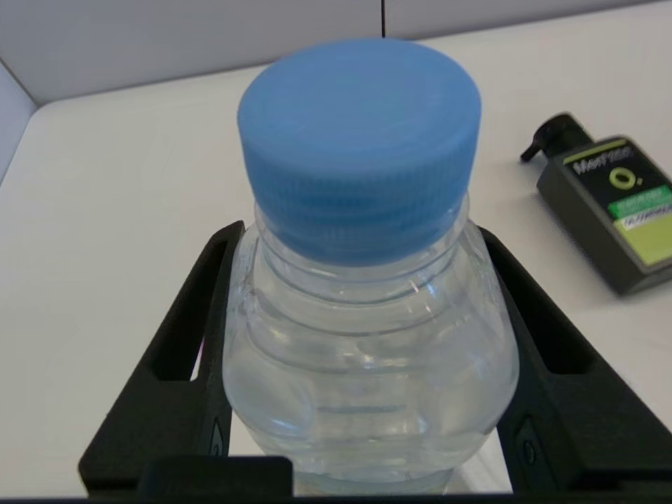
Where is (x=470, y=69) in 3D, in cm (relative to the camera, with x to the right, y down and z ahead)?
(13.4, -18.3, 45.8)

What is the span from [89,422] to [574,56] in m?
0.529

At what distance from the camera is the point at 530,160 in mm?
383

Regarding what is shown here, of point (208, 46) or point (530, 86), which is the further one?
point (208, 46)

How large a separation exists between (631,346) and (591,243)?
71 millimetres

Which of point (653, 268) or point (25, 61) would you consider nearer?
point (653, 268)

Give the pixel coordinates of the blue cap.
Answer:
[360,140]

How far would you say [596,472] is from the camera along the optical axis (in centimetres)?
6.8

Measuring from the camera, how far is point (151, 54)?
1.575 ft

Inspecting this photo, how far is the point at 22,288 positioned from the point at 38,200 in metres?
0.101

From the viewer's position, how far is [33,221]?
16.22 inches

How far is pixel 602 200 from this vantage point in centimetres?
30.4

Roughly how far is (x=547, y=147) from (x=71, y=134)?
0.468 metres

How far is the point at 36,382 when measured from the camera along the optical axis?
321 millimetres

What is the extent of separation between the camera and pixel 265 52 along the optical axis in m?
0.491

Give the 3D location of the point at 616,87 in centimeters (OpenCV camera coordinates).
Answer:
(25.5, -15.0, 41.9)

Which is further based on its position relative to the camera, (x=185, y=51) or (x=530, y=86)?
(x=185, y=51)

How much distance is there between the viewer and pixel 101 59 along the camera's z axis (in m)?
0.479
